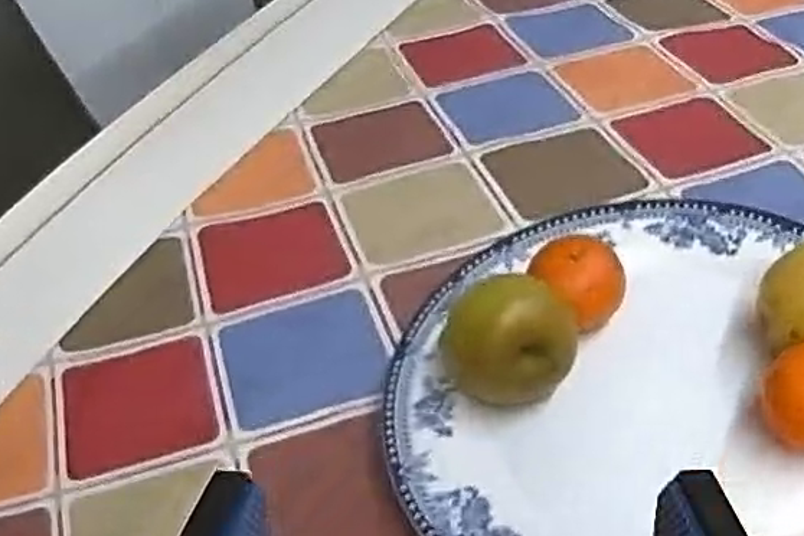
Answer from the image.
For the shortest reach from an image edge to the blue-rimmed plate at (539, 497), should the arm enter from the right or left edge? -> Right.
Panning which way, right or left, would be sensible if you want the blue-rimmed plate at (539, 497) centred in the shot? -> Right.
